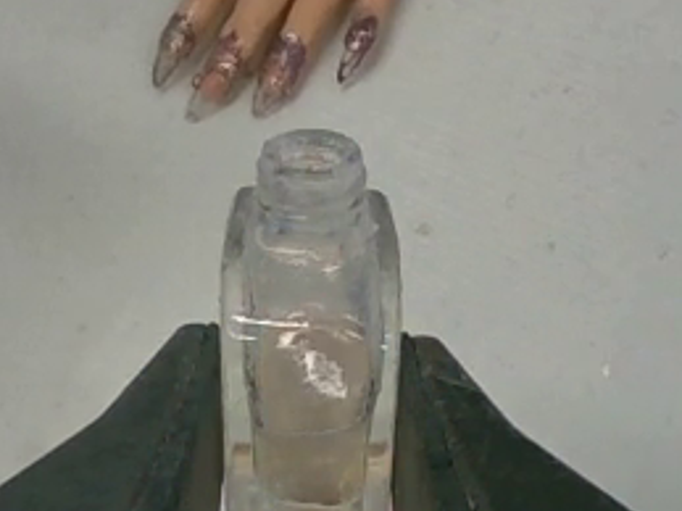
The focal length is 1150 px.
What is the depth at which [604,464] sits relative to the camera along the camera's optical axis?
0.360 m

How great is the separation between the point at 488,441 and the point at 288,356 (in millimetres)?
29

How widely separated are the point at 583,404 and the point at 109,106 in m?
0.204

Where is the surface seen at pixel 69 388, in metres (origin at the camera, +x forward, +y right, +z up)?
(0.383, -0.090, -0.044)

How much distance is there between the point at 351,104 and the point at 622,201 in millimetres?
104

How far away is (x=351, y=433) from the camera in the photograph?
12.9 cm

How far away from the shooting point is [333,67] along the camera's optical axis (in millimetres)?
429

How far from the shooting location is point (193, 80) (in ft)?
1.410

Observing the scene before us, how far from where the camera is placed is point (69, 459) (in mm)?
98

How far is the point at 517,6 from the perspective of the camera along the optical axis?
43.6 cm

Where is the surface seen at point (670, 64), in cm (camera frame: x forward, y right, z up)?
(42.0, 12.2, 7.1)

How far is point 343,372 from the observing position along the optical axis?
0.126m

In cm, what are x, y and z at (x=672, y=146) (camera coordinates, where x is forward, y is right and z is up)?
(40.6, 11.8, 3.9)

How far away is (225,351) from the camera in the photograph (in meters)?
0.126

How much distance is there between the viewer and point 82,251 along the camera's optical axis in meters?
0.404

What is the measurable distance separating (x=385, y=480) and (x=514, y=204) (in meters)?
0.275
